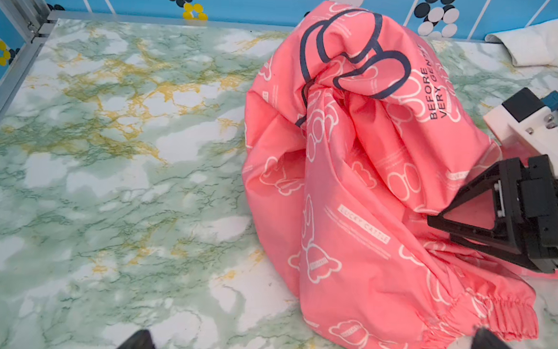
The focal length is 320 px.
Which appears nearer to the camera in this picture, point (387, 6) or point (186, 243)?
point (186, 243)

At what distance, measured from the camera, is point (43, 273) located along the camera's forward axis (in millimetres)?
323

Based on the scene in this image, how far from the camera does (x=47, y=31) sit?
49.7 cm

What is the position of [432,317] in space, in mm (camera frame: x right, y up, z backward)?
(117, -100, -237)

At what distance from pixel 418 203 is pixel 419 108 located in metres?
0.078

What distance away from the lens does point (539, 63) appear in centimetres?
46.0

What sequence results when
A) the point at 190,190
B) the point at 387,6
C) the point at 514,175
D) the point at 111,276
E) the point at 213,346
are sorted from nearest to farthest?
the point at 514,175, the point at 213,346, the point at 111,276, the point at 190,190, the point at 387,6

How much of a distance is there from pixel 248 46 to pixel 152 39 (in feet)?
0.443

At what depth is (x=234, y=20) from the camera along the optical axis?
1.706 ft

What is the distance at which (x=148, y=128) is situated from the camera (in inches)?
15.77

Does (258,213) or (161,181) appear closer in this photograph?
(258,213)

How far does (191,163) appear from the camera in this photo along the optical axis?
0.379 meters

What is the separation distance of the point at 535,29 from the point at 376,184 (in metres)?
0.453

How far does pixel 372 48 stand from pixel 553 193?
0.526ft

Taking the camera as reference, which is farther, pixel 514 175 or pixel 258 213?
pixel 258 213

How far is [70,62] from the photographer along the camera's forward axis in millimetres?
446

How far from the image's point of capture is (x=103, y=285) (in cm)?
31.8

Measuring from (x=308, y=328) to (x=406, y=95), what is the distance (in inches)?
8.24

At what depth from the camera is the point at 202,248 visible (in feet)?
1.095

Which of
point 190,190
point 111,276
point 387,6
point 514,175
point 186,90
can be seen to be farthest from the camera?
point 387,6

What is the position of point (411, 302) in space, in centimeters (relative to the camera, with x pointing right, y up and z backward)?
(9.9, -8.7, -23.2)

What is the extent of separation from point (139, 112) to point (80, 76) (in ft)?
0.328

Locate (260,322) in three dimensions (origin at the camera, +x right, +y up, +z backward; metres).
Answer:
(-0.014, -0.126, -0.301)
